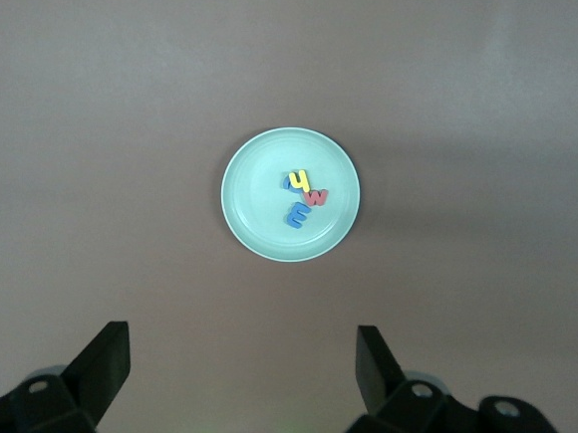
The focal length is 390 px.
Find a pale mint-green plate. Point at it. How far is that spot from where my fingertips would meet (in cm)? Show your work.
Where the fingertips would meet: pixel (243, 344), depth ~ 16.4 cm
Pale mint-green plate: pixel (257, 204), depth ~ 58.3 cm
Ahead = object depth - fingertip depth = 58.3 - 16.4 = 41.9 cm
Right of the fingertips ~ -0.6 cm
Down from the fingertips ~ -5.3 cm
Straight-line distance = sqrt(ahead**2 + right**2 + down**2) = sqrt(41.9**2 + (-0.6)**2 + (-5.3)**2) = 42.2 cm
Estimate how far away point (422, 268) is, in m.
0.607
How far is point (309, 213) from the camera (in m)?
0.584
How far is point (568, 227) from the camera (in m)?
0.589
